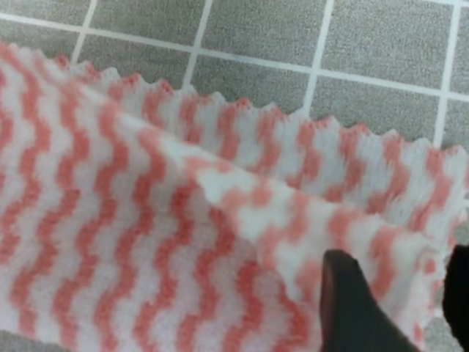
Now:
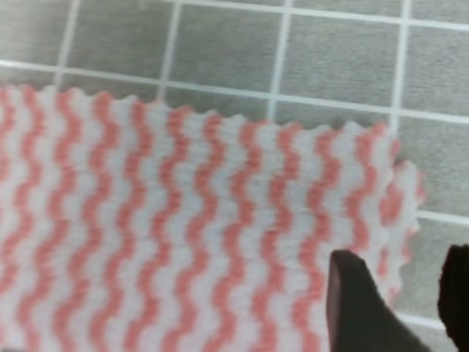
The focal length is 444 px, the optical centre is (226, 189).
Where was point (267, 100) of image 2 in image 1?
[307, 75]
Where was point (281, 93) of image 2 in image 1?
[324, 68]
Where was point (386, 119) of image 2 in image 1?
[435, 101]
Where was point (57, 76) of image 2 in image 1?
[80, 37]
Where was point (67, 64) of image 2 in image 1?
[93, 25]
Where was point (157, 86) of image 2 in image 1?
[188, 54]
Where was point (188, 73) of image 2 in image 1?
[223, 42]
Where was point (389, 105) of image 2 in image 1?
[438, 87]
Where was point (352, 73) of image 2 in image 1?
[401, 52]
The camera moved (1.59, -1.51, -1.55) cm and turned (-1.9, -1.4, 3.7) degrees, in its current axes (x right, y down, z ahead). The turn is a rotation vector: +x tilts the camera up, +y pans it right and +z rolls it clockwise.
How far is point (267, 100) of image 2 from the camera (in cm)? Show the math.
In image 1: (307, 75)
Lens distortion: small
Corrected for the turn = (307, 75) rotated by (1.9, 1.4, -3.7) degrees = (311, 53)
Parallax in y = 53 - 100 = -47 px
Pixels from centre = 53 - 189 = -136 px
Depth = (focal length * move down - pixels from centre * move ahead) / parallax = (444 * (-1.51) - (-136) * (-1.55)) / (-47) = (-670.44 - 210.8) / (-47) = -881.24 / (-47) = 18.7 cm
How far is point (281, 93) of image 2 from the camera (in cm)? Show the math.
In image 1: (324, 68)
Lens distortion: small
Corrected for the turn = (324, 68) rotated by (1.9, 1.4, -3.7) degrees = (328, 45)
Parallax in y = 45 - 93 = -48 px
Pixels from centre = 45 - 189 = -144 px
Depth = (focal length * move down - pixels from centre * move ahead) / parallax = (444 * (-1.51) - (-144) * (-1.55)) / (-48) = (-670.44 - 223.2) / (-48) = -893.64 / (-48) = 18.6 cm
